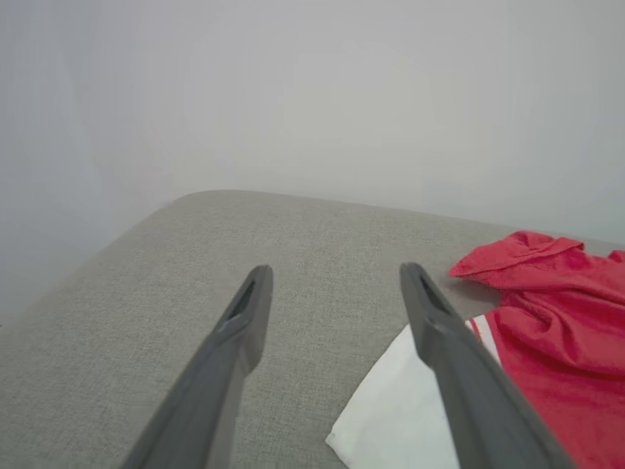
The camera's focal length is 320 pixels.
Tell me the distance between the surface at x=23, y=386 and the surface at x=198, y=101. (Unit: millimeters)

~503 mm

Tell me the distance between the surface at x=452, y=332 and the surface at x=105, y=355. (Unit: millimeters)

~274 mm

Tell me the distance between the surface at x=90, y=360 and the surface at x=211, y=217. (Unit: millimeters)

~222 mm

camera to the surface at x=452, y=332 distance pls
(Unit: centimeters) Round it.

~7 cm

